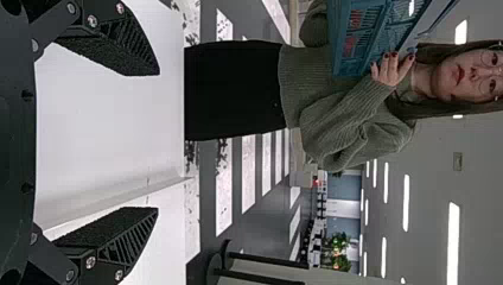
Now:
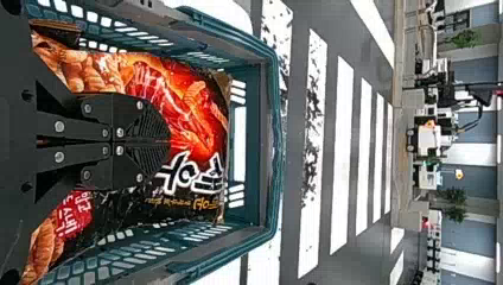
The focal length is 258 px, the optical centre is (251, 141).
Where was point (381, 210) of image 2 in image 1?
[282, 174]
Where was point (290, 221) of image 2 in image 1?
[206, 187]
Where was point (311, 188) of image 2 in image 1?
[223, 157]
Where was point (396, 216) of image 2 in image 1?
[294, 177]
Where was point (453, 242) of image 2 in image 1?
[335, 193]
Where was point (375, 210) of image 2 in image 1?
[277, 175]
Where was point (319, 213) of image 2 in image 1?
[231, 180]
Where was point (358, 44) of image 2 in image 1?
[261, 23]
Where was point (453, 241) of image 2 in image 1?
[335, 193]
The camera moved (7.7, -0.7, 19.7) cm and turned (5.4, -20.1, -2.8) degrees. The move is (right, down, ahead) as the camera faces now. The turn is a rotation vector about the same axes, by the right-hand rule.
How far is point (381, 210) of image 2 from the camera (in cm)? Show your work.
Match in image 1: (282, 174)
Lens distortion: small
Without the rotation = (282, 174) rotated by (-5.4, 20.1, 2.8) degrees = (381, 209)
Parallax in y = 209 - 210 = -1 px, too small to triangulate
Estimated depth ≈ 479.8 cm
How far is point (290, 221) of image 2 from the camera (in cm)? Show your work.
Match in image 1: (206, 187)
Lens distortion: small
Without the rotation = (206, 187) rotated by (-5.4, 20.1, 2.8) degrees = (295, 213)
Parallax in y = 213 - 221 = -8 px, too small to triangulate
Estimated depth ≈ 212.7 cm
